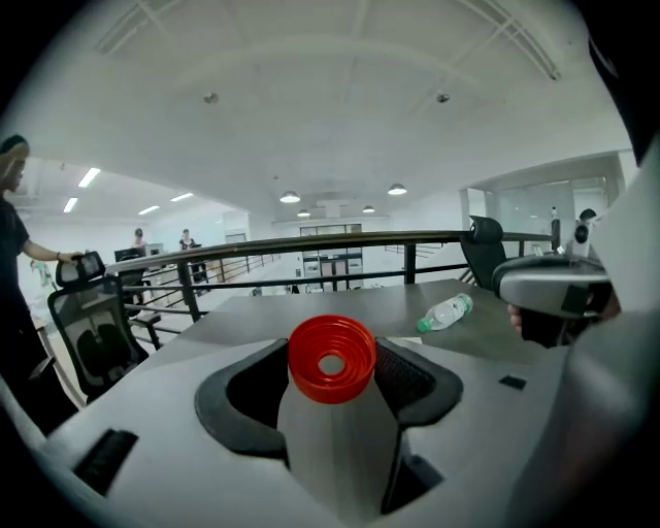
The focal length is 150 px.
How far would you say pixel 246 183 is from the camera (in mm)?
4044

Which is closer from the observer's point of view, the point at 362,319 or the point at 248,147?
the point at 362,319

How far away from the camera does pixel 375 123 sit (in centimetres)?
274.2

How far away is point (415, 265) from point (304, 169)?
4.737 metres

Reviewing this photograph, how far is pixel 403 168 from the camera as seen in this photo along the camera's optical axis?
4.495 m

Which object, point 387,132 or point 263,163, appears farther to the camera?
point 263,163

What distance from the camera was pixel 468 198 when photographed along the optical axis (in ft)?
11.052

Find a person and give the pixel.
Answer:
(12, 258)

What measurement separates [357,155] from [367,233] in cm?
431.4

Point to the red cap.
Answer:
[331, 358]

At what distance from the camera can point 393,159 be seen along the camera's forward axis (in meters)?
4.072

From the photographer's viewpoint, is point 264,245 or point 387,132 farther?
point 387,132

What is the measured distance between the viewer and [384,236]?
806 mm

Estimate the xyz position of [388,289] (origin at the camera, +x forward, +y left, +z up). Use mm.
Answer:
(719, -265, -130)

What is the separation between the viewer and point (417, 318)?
0.434 m

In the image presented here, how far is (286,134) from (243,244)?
3.482m

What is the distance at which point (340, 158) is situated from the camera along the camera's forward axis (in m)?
4.035

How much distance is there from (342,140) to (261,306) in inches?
167.09

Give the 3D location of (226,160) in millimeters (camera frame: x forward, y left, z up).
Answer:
(2803, 2441, 2341)
